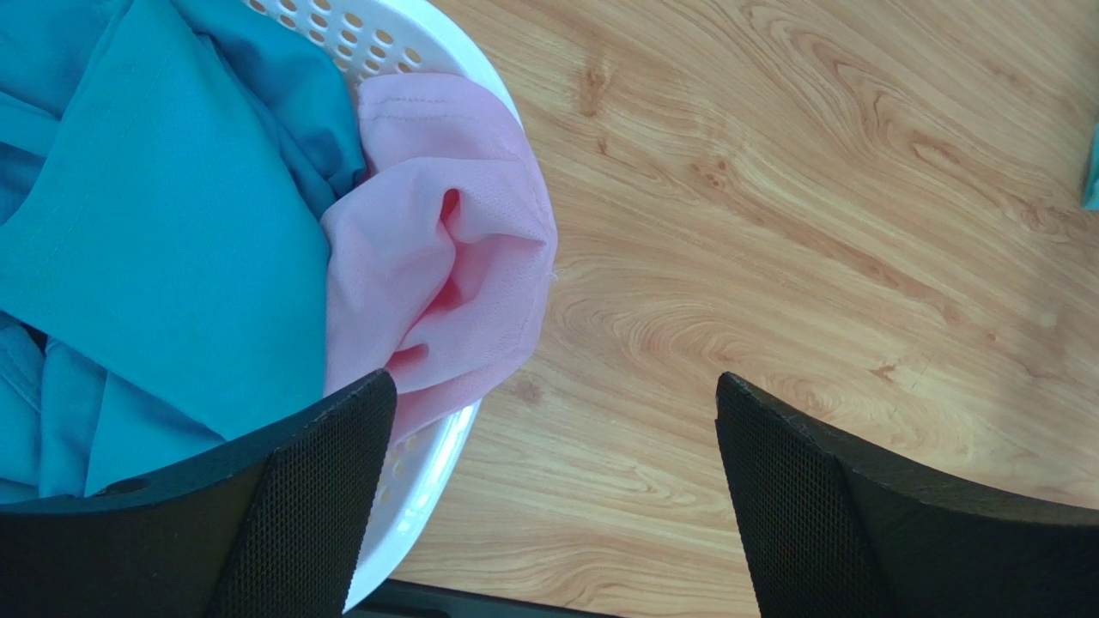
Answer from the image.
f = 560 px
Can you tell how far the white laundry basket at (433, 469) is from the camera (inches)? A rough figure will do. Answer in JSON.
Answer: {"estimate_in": 8}
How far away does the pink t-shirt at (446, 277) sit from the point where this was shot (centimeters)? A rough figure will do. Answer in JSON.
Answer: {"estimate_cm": 19}
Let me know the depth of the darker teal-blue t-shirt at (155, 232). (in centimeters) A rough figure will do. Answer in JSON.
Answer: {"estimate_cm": 18}
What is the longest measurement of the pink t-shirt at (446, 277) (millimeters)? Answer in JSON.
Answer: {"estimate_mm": 125}
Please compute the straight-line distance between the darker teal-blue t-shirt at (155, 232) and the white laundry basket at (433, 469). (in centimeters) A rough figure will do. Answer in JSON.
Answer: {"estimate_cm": 12}
